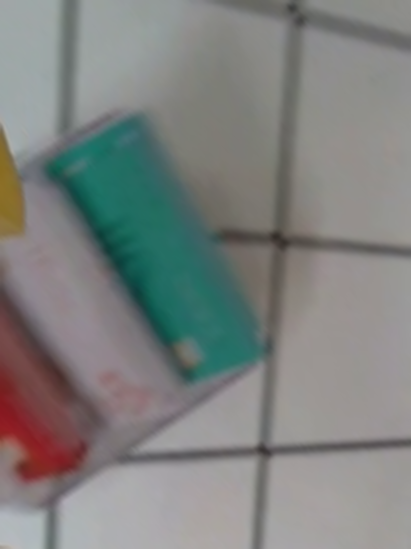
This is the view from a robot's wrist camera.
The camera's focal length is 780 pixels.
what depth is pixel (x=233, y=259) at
Looks like 35cm.
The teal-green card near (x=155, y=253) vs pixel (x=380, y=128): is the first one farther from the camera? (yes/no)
No
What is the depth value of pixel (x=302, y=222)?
Approximately 36cm.
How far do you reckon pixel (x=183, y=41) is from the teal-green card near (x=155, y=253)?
About 11cm.
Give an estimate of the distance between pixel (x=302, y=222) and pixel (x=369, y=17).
That's roughly 10cm.
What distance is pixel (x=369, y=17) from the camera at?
I'd estimate 38cm.
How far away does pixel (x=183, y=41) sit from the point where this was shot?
About 34cm.
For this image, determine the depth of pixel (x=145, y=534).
Maybe 34cm.
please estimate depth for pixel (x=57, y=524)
Close to 32cm.
